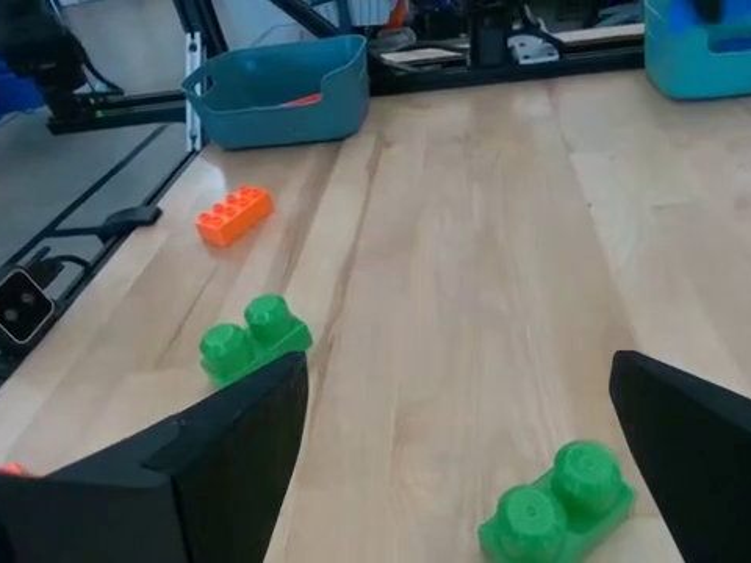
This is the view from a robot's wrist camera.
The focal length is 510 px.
Along the approach direction, how far must the gripper still advance to reach the orange block at (243, 210) (cm)?
Roughly 33.1 centimetres
left or right of the gripper, the orange block at (243, 210)?
Left
Distance the end effector must still advance to draw even with the small green block at (240, 349) (cm)?
Roughly 16.1 centimetres
Which way is the small green block at (240, 349), left or right of the gripper jaws?
Left
